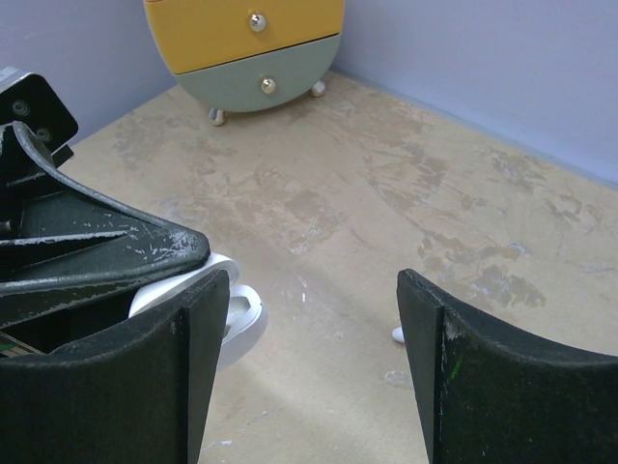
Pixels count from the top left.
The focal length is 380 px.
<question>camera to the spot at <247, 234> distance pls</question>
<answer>About 42.5 cm.</answer>
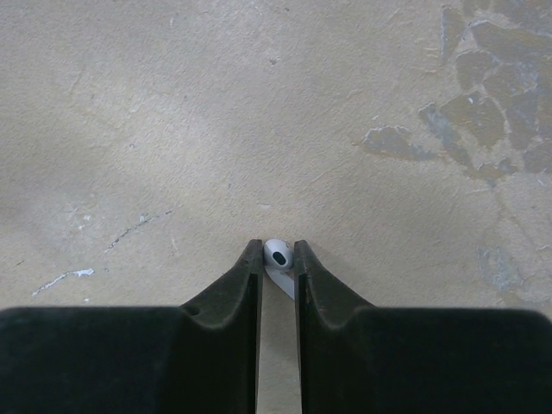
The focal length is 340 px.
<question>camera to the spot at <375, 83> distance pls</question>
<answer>About 14.8 cm.</answer>
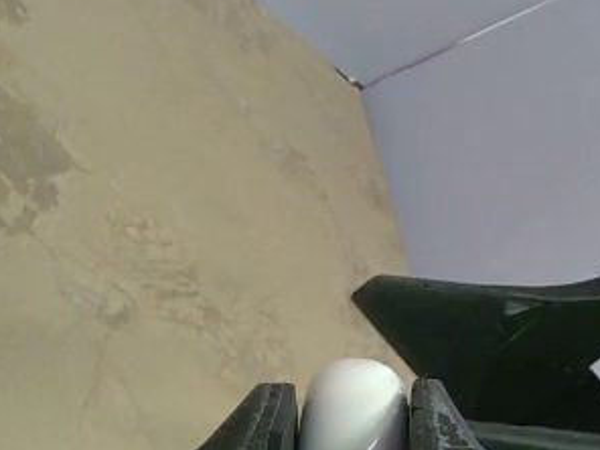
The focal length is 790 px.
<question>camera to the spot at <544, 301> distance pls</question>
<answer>About 25.8 cm.</answer>
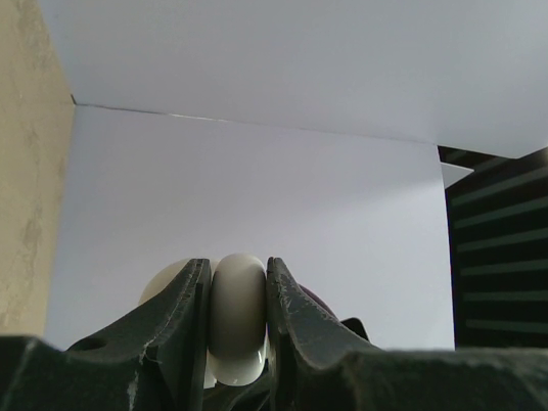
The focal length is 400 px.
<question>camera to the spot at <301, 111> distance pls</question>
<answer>About 90.6 cm.</answer>
